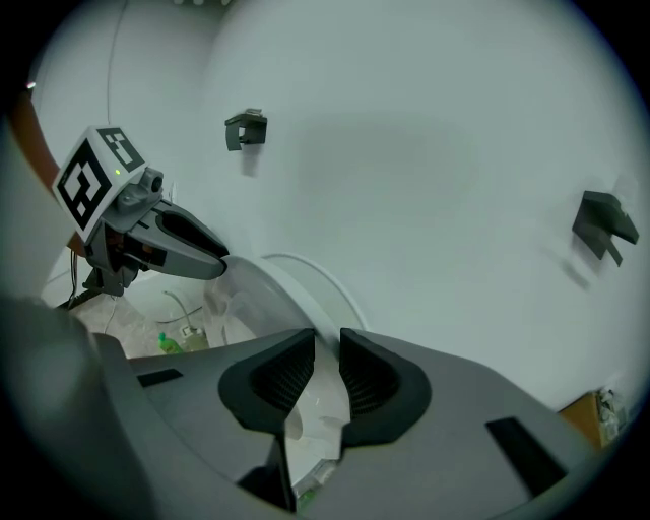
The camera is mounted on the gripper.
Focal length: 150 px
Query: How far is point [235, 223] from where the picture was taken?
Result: Close to 31.5 inches.
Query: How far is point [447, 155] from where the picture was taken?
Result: Close to 9.4 inches.
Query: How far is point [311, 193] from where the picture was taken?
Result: Close to 18.3 inches.
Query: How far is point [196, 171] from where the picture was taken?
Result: Close to 37.8 inches.
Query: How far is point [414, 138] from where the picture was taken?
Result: Close to 10.3 inches.
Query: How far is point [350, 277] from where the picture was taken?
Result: Close to 19.3 inches.
